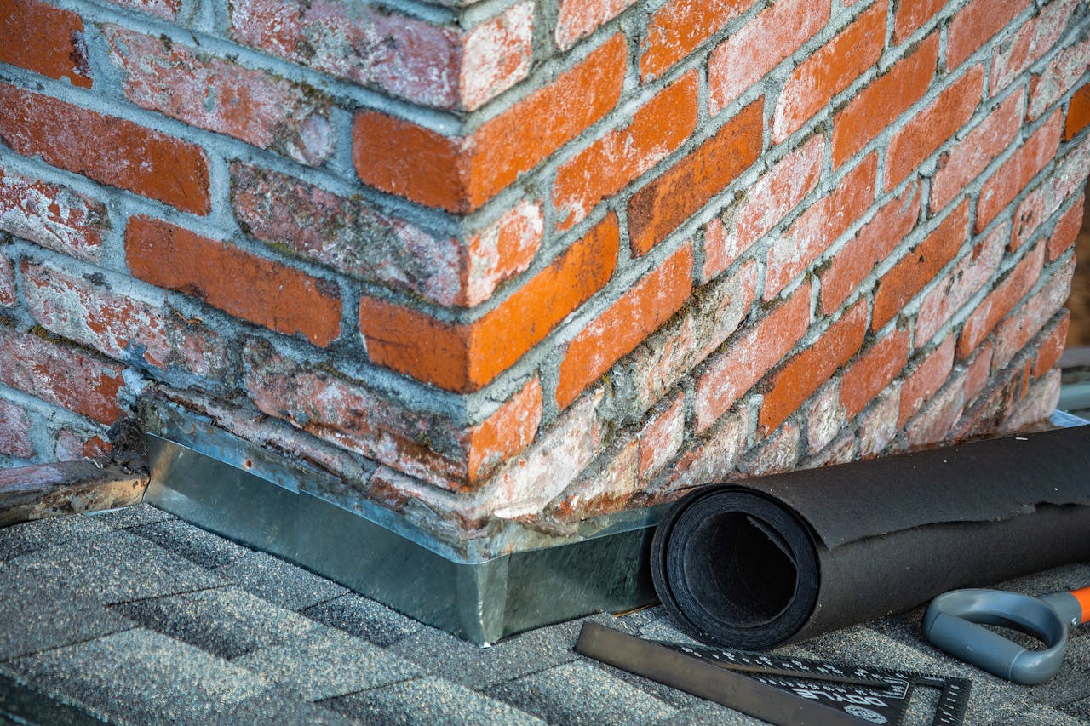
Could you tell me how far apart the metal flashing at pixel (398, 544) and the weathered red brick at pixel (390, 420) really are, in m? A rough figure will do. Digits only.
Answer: 0.1
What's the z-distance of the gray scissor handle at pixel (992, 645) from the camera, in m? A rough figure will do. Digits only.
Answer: 1.3
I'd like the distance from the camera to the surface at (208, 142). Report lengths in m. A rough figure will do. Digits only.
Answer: 1.2
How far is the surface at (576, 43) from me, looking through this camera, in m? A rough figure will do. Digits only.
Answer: 1.1
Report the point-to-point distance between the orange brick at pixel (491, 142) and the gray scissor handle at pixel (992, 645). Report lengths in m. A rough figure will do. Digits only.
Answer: 0.5
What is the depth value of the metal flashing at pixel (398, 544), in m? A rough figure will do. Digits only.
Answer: 1.2
